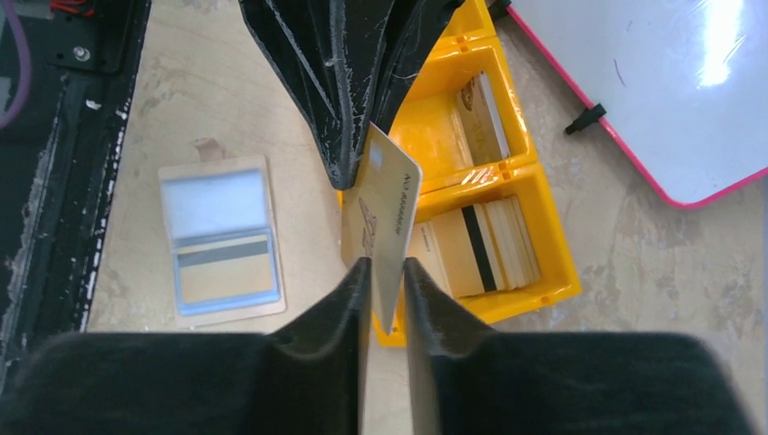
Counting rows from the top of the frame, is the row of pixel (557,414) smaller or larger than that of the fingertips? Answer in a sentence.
The row number is larger for pixel (557,414).
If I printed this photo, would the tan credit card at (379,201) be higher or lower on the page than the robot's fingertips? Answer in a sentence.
The tan credit card at (379,201) is higher in the photo.
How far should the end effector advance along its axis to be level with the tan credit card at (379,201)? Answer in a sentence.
Along where the gripper points, the separation between its tips and the tan credit card at (379,201) is 1.5 centimeters.
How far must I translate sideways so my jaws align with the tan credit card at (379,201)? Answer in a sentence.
Measured left/right from the fingertips, the tan credit card at (379,201) sits 0.3 centimeters left.
